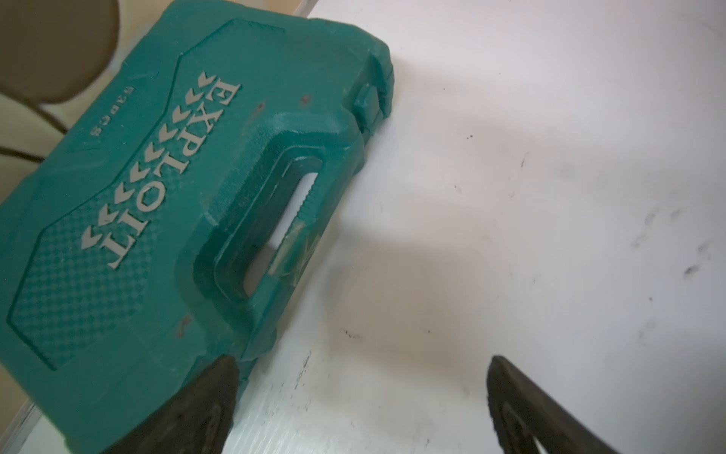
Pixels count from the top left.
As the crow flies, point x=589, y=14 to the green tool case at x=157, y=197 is 33 cm.
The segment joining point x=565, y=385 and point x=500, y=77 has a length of 19 cm.
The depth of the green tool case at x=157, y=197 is 14 cm.
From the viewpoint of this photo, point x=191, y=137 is 15 cm away.
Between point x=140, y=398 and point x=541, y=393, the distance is 15 cm.
